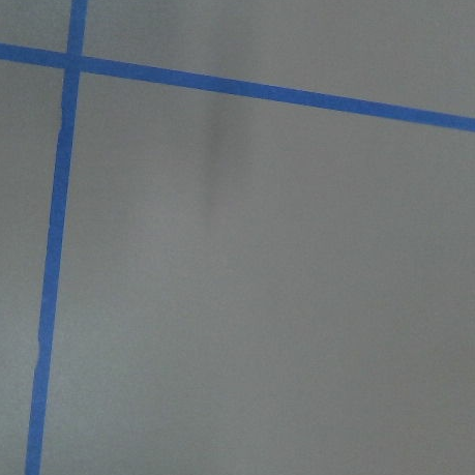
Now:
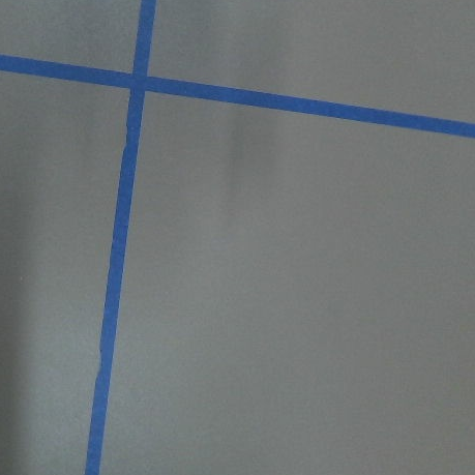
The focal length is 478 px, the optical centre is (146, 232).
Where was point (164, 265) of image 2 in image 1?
[103, 251]
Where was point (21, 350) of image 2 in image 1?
out of view
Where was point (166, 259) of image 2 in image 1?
[105, 245]
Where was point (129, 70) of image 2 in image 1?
[63, 50]
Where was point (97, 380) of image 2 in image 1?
[36, 370]
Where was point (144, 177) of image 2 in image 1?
[80, 161]
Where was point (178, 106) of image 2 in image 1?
[115, 87]
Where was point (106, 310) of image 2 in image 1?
[43, 299]
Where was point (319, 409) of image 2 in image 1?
[261, 391]
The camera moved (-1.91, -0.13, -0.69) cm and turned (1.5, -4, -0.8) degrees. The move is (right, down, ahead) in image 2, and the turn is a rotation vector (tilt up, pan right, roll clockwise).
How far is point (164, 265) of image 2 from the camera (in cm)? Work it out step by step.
Match in image 1: (103, 251)
Lens distortion: small
With the camera's turn undone = (103, 251) rotated by (-1.5, 4, 0.8) degrees = (136, 263)
Shift in x = 136 - 164 = -28 px
Pixels from centre = 136 - 146 = -10 px
Depth = (focal length · move right - pixels from centre · move ahead) / shift = (478 · (-1.91) - (-10) · (-0.69)) / (-28) = (-912.98 - 6.9) / (-28) = -919.88 / (-28) = 32.9 cm
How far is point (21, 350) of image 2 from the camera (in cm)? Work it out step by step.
Match in image 1: out of view, so can't triangulate
Depth by eye ≈ 32.6 cm
